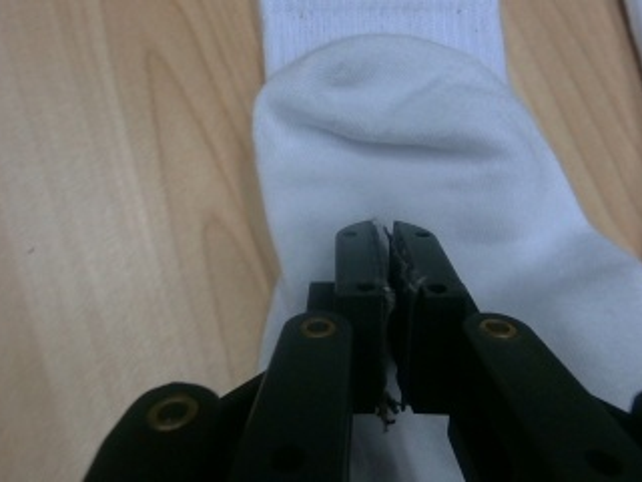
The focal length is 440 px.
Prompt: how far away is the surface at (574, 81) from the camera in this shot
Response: 135 mm.

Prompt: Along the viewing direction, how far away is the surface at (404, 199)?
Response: 100 mm.

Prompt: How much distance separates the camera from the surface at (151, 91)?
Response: 120 mm.

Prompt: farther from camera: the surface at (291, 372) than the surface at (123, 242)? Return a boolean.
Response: False

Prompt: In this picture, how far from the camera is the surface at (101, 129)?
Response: 116 mm.

